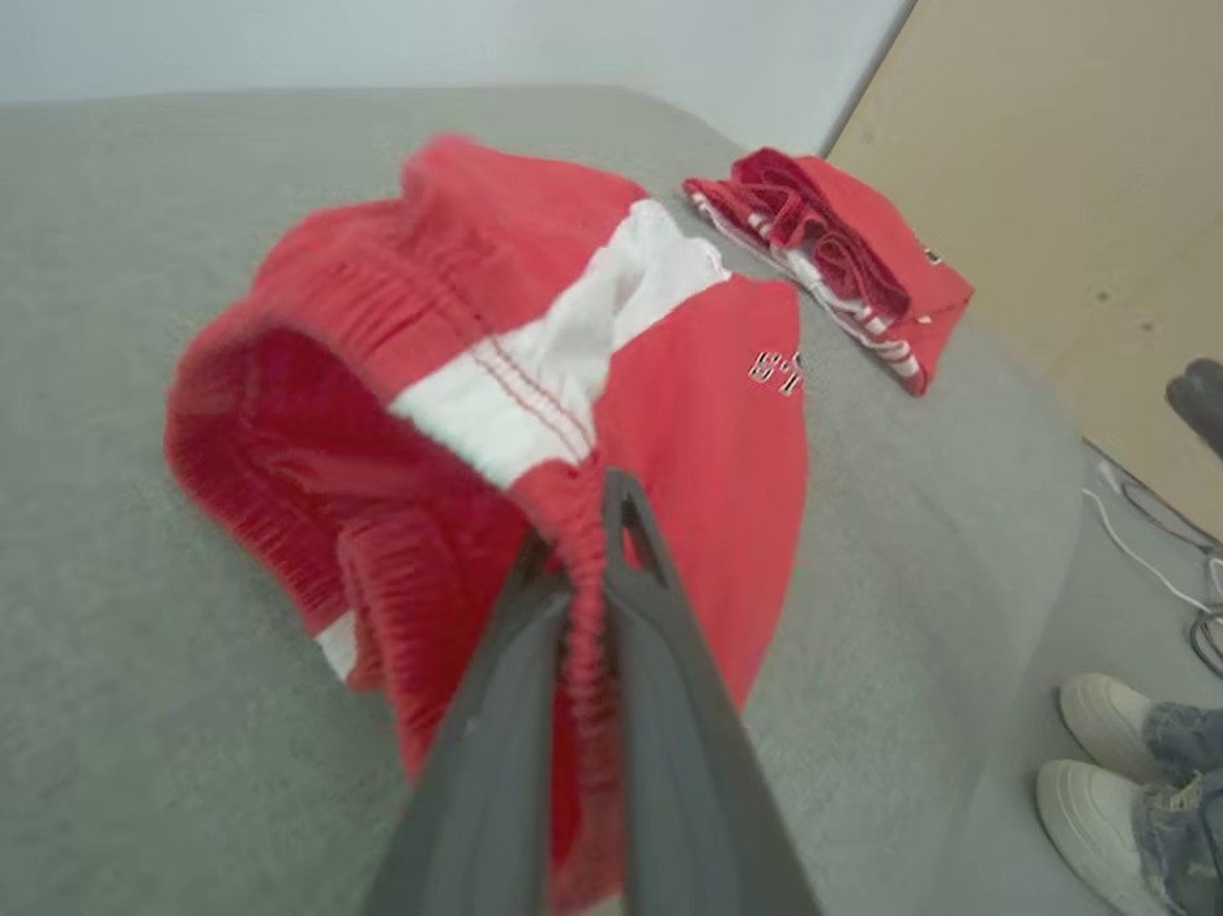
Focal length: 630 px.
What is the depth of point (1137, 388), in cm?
104.4
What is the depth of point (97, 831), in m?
0.117
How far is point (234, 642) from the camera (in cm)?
14.4
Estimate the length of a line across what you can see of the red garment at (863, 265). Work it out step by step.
Physical span ≈ 17.5 cm
Endpoints: (739, 160), (948, 337)
Span in the image = √((948 − 739)² + (337 − 160)²) = 274 px
